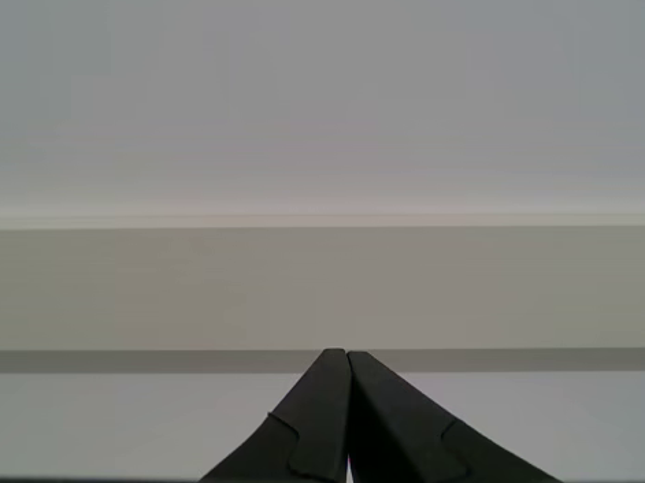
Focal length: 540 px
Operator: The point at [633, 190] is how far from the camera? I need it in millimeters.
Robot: about 425 millimeters
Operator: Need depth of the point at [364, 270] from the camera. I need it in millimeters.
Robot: about 416 millimeters
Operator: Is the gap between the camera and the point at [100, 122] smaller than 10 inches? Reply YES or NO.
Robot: NO
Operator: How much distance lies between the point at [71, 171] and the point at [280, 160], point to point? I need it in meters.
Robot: about 0.160 meters
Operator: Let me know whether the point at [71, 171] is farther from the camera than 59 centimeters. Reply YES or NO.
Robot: NO
